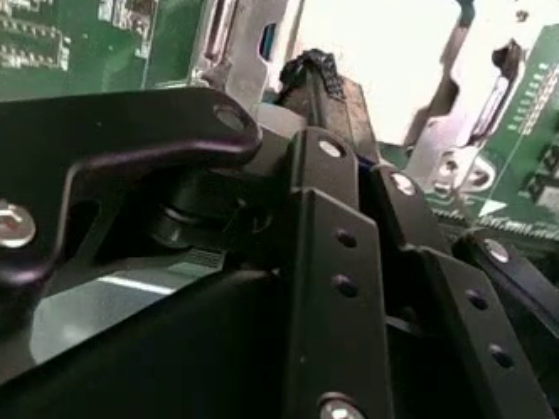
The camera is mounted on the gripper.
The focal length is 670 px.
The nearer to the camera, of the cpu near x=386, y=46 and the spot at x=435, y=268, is the spot at x=435, y=268.
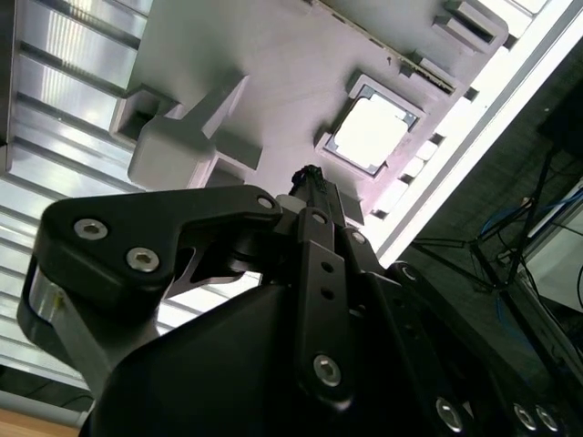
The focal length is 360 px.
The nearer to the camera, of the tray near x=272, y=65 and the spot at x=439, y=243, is the tray near x=272, y=65.
